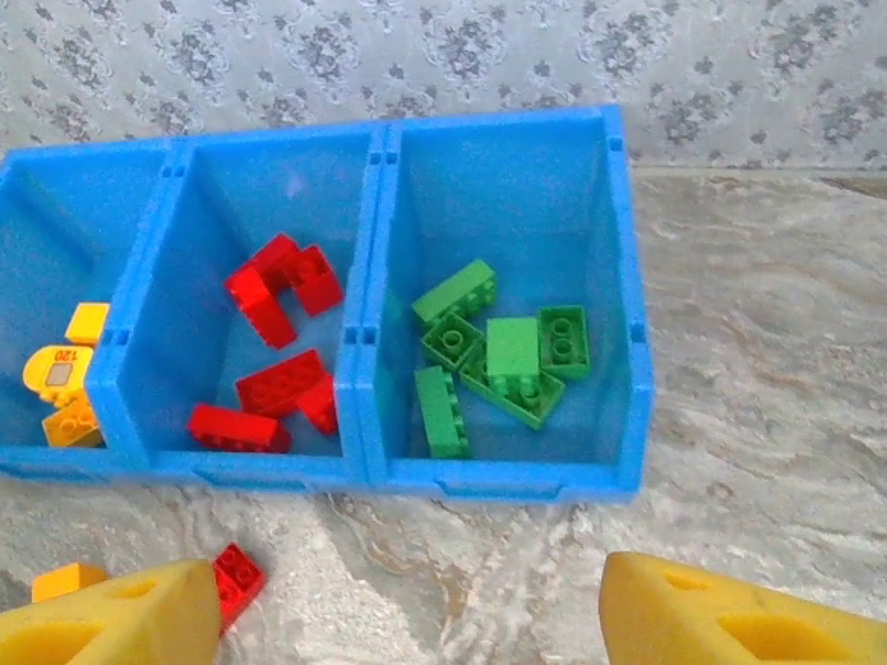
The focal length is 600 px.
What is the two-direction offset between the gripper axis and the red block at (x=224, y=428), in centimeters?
12.2 centimeters to the left, 14.2 centimeters down
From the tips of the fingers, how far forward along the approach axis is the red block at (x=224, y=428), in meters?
roughly 0.277 meters
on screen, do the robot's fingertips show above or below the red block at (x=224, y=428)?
below
